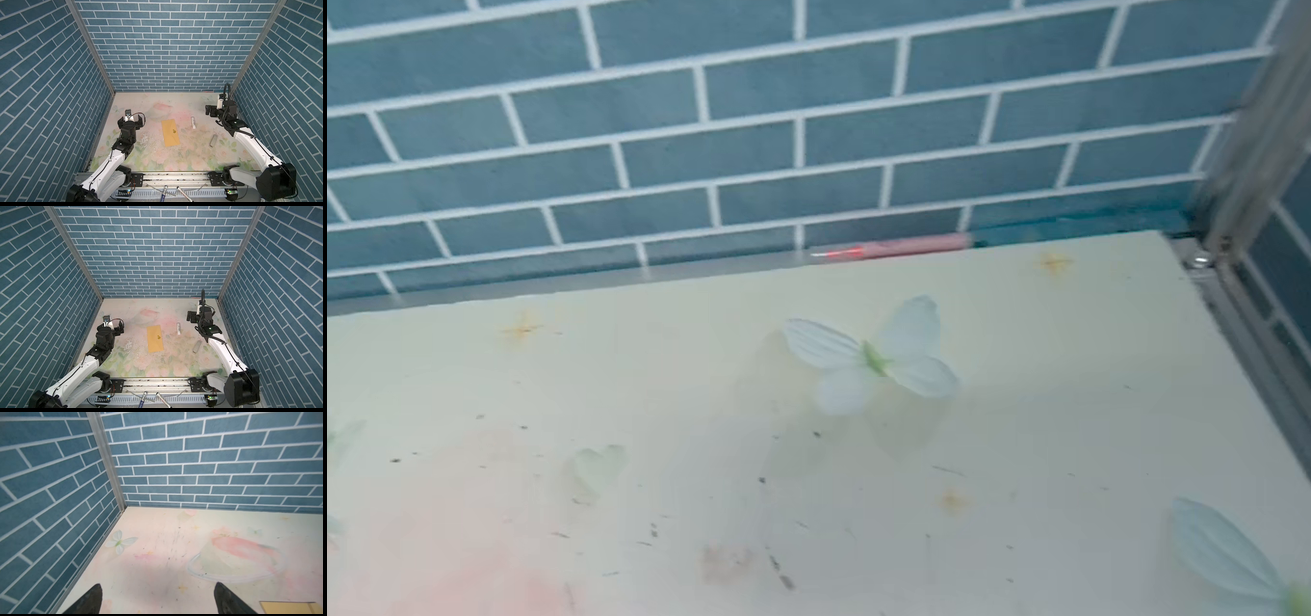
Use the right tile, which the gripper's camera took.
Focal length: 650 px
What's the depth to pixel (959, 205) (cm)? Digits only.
52.9
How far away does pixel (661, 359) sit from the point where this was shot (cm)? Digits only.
43.7
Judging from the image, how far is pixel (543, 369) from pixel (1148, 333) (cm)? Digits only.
39.4
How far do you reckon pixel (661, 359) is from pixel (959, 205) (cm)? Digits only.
24.5
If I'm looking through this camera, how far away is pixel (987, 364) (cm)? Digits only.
43.9
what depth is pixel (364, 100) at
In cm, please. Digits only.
40.3
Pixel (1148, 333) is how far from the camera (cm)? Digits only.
45.8
